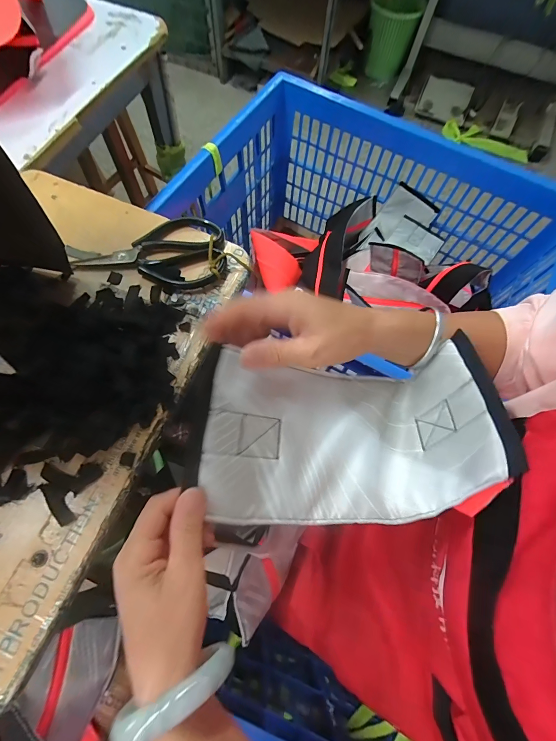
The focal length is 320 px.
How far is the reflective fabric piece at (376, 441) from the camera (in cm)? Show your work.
Endpoints: (185, 464), (522, 447)
Actual span ≈ 27.1 cm
Apparent span = √((522 - 185)² + (464 - 447)²) = 337 px
Distance = focal length × actual span / apparent span = 320 × 27.1 / 337 = 25.7 cm
